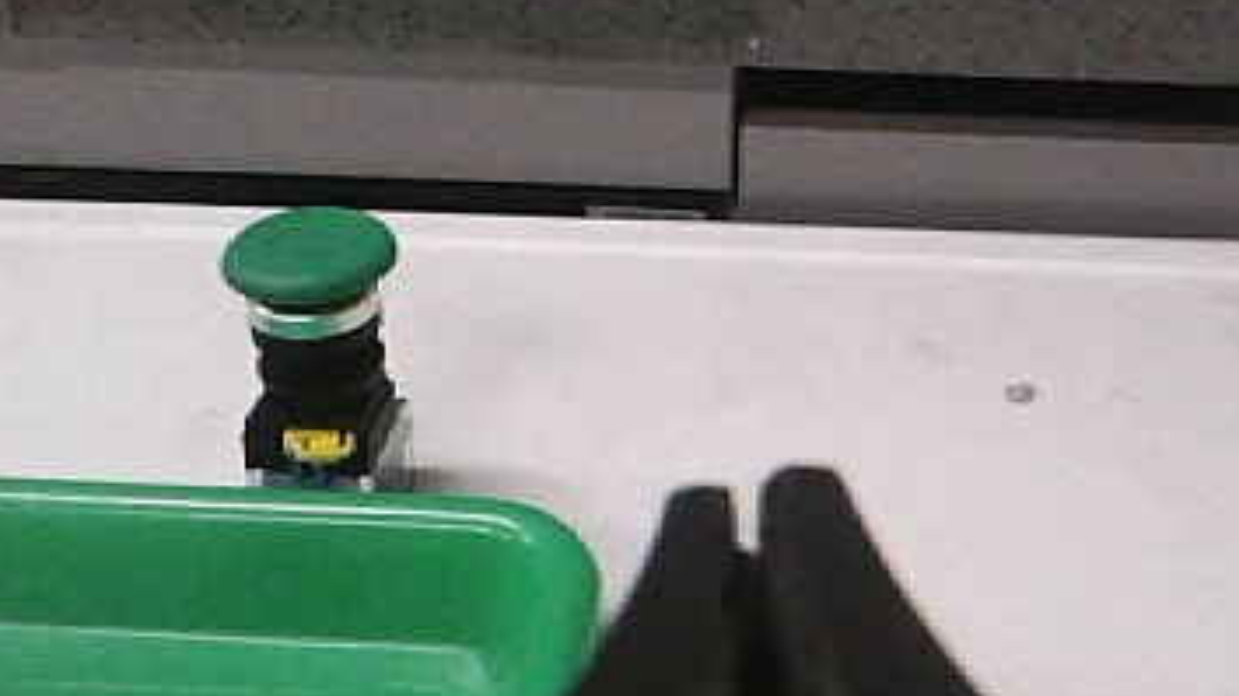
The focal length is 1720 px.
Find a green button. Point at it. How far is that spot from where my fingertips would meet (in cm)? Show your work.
Where the fingertips would meet: at (782, 610), depth ~ 11.7 cm
Green button: at (309, 257), depth ~ 38.1 cm
Ahead = object depth - fingertip depth = 38.1 - 11.7 = 26.4 cm
Right of the fingertips ~ -9.8 cm
Down from the fingertips ~ -0.6 cm
Distance = sqrt(ahead**2 + right**2 + down**2) = sqrt(26.4**2 + (-9.8)**2 + (-0.6)**2) = 28.2 cm
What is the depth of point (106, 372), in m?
0.477
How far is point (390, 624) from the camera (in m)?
0.377
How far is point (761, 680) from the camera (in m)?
0.088
